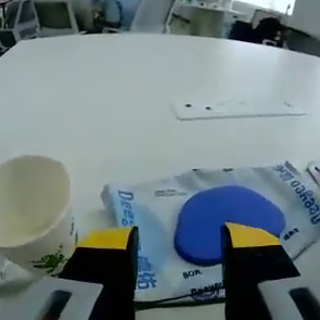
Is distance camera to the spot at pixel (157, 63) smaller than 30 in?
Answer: yes
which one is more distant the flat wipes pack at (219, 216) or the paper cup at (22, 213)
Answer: the flat wipes pack
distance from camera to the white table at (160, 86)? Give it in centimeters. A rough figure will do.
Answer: about 43 cm
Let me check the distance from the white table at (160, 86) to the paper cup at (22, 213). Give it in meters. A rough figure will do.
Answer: about 0.35 m
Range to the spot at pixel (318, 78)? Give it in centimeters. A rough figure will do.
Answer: about 64 cm
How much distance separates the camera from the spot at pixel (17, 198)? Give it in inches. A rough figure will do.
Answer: about 5 in
